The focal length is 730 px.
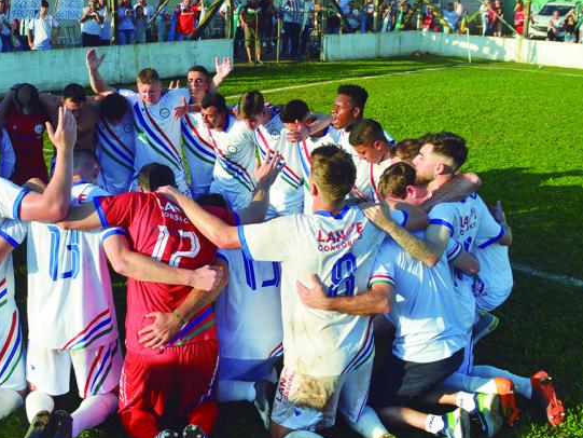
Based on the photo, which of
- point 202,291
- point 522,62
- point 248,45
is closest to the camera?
point 202,291

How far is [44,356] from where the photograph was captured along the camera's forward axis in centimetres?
458

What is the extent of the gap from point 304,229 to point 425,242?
84cm

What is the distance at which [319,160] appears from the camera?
404 cm

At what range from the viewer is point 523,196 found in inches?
393

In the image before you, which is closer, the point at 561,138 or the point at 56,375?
the point at 56,375

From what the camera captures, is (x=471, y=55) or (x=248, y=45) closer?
(x=248, y=45)

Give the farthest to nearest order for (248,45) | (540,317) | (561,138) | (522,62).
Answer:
1. (522,62)
2. (248,45)
3. (561,138)
4. (540,317)

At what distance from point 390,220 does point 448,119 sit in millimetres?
11156

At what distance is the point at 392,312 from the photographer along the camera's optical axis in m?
4.71

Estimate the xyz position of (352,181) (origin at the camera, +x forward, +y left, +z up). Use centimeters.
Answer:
(411, -34, 21)

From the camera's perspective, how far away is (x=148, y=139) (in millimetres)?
6807

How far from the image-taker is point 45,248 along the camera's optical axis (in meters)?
4.45

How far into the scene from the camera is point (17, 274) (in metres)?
6.81

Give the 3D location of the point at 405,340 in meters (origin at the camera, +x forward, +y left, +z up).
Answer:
(4.71, -0.72, -0.76)

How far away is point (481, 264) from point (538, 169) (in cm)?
624

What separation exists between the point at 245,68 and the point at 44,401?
17.1m

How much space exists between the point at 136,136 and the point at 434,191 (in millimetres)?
3026

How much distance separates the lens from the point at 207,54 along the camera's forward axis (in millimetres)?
19940

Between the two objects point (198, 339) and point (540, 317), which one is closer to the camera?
point (198, 339)

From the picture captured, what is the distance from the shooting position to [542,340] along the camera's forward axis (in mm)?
6122

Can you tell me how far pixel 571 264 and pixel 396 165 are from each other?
3749mm

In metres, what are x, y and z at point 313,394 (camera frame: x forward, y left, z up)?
(4.38, -0.12, -1.02)
